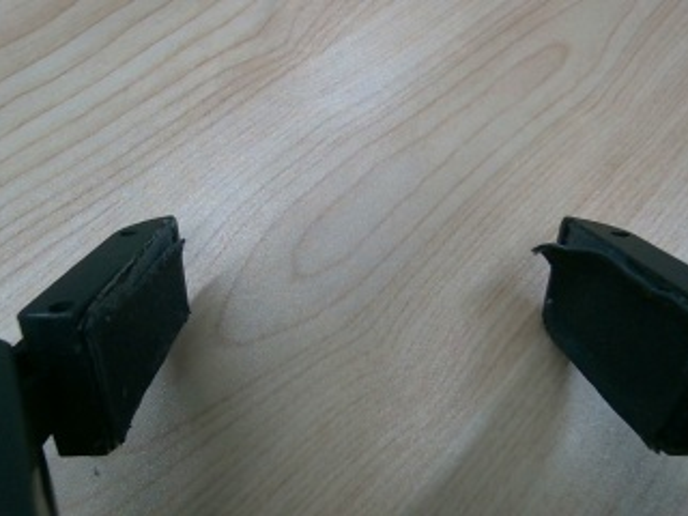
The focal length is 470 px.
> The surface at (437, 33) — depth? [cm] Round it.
14 cm.
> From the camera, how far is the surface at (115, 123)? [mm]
121 mm.
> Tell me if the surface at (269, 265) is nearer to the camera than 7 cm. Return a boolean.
False
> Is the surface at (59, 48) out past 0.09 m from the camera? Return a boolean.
True
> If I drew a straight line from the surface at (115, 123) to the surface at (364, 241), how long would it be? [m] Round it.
0.07 m.
